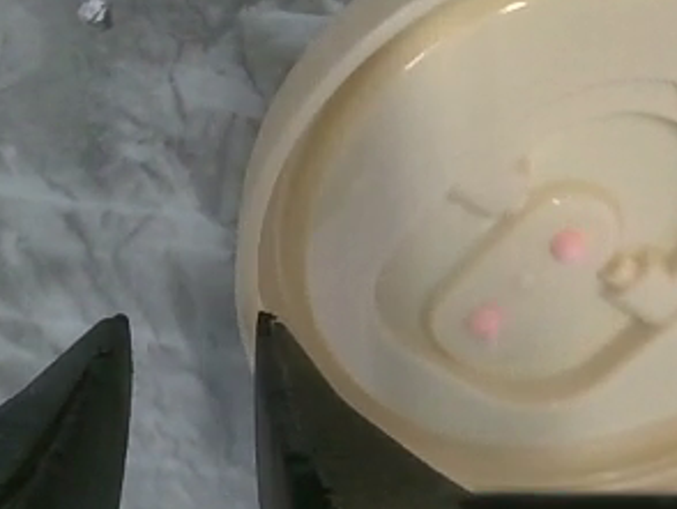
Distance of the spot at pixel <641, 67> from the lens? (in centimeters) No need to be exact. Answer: approx. 15 centimeters
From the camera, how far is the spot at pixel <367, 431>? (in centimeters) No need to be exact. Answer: approx. 10 centimeters
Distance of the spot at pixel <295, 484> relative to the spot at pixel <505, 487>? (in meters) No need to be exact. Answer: approx. 0.11 meters
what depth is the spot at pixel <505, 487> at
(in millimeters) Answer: approx. 189 millimeters
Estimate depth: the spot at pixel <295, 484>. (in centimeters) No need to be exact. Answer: approx. 8 centimeters
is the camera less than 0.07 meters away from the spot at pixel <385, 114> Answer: no
